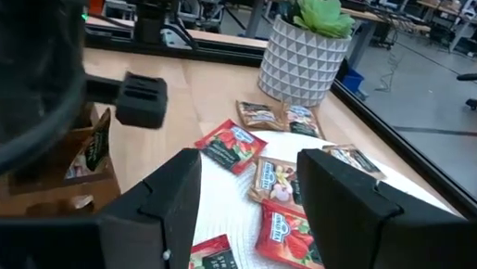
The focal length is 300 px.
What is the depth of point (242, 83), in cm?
53.8
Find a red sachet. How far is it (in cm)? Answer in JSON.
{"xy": [230, 145], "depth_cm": 36.2}
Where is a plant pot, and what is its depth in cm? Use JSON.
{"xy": [304, 56], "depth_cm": 46.6}
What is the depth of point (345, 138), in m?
0.455
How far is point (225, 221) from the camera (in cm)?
27.4
